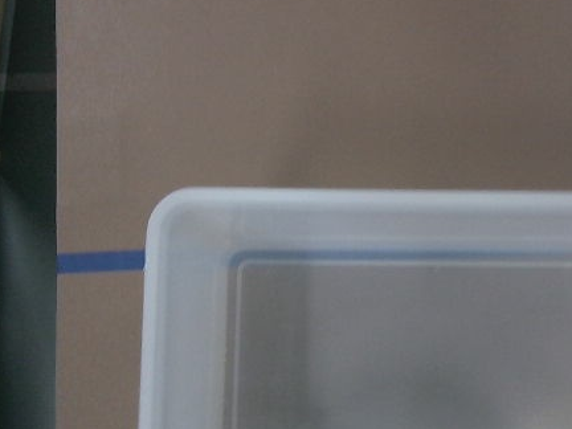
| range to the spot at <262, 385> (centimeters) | 30.1 |
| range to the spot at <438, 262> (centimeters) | 30.3 |
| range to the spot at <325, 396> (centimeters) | 29.8 |
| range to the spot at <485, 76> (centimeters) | 31.8 |
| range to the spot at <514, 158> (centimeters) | 31.0 |
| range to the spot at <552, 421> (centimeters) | 28.7 |
